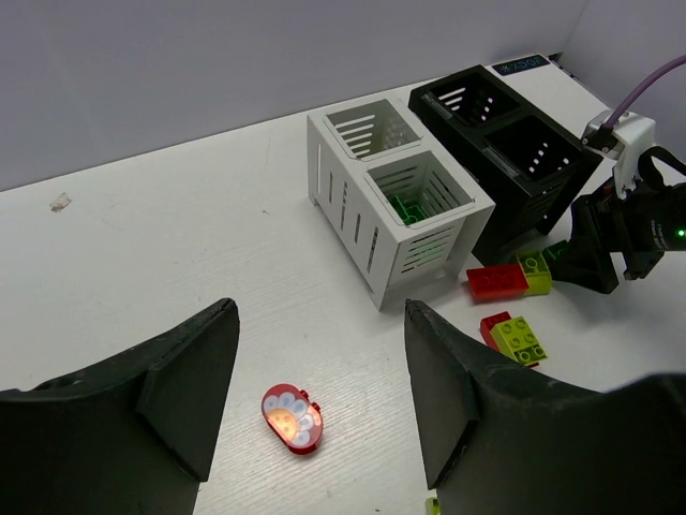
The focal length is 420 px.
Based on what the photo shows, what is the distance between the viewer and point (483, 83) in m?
0.499

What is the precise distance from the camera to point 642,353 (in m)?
0.448

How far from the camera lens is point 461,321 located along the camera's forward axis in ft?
1.522

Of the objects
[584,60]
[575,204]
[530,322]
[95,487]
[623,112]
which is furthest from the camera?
[584,60]

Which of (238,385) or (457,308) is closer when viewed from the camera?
(238,385)

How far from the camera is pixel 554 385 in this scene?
74 millimetres

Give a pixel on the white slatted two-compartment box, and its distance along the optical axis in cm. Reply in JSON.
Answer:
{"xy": [348, 215], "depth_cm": 44.7}

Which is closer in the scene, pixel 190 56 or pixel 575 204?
pixel 575 204

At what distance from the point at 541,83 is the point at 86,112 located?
27.69 inches

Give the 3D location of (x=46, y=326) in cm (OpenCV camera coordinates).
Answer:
(-30.9, 7.0, 44.7)

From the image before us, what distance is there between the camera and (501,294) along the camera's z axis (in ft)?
1.533

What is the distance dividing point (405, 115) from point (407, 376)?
275 millimetres

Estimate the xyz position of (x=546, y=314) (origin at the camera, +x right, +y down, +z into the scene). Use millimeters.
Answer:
(238, 60, 471)

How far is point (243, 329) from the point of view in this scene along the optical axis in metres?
0.451

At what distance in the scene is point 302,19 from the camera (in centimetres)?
53.6

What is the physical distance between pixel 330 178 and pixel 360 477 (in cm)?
29.6

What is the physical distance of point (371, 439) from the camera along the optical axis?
0.394m

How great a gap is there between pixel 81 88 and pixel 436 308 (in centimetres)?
48.5
